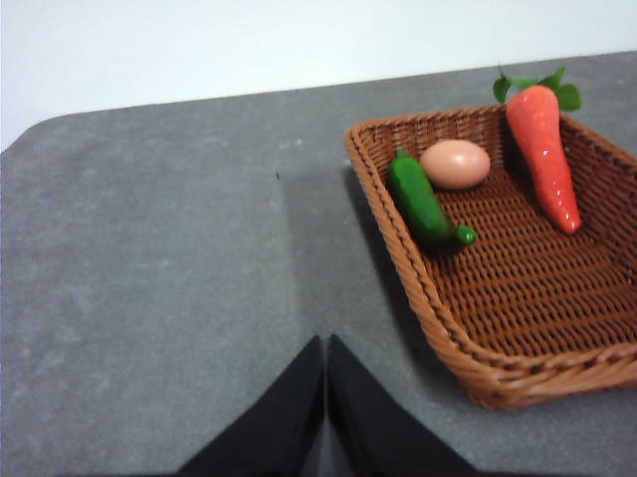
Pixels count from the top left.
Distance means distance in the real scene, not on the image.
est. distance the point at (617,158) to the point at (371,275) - 20 centimeters
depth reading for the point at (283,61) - 67 centimeters
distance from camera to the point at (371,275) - 34 centimeters
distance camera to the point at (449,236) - 29 centimeters
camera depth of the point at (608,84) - 61 centimeters
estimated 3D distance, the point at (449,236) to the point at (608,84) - 49 centimeters
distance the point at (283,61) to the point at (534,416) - 59 centimeters
